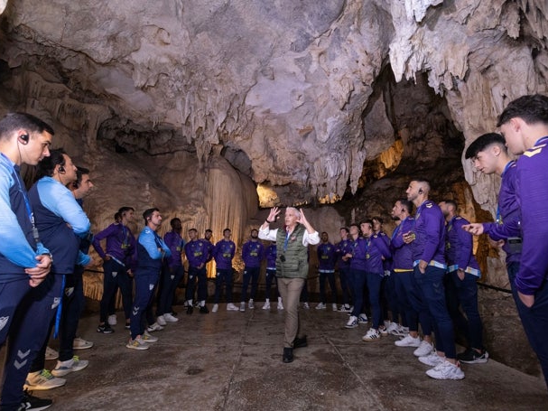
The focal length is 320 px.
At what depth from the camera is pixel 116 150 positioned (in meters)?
12.1

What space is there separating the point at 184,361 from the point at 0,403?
1.69 meters

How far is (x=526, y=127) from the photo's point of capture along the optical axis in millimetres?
1853

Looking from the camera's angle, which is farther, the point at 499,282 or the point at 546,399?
the point at 499,282

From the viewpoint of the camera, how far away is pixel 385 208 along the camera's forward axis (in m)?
12.6

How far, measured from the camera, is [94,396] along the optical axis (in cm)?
261

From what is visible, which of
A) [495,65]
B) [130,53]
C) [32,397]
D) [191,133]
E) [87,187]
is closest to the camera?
[32,397]

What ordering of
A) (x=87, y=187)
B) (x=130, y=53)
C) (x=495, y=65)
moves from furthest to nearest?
(x=130, y=53) → (x=495, y=65) → (x=87, y=187)

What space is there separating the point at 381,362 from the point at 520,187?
2.65 m

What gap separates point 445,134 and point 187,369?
42.8 feet

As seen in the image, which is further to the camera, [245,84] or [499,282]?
[499,282]

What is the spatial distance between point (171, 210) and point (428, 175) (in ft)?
32.4

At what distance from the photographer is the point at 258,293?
1114 cm

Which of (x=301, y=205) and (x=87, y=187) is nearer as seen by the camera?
(x=87, y=187)

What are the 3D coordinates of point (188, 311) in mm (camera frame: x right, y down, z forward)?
(-1770, 2177, 6470)

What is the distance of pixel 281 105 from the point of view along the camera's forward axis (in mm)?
8342

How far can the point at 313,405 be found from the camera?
2.52 meters

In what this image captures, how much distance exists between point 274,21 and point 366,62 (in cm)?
198

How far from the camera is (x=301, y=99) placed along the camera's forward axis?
7.99 m

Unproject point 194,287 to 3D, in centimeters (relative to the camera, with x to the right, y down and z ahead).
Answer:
(-173, 179, 685)

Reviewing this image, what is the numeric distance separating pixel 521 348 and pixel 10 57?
36.0 feet

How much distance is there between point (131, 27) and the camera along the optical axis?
20.1 ft

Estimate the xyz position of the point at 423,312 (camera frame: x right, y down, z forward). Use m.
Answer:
(1.78, 1.28, 3.80)
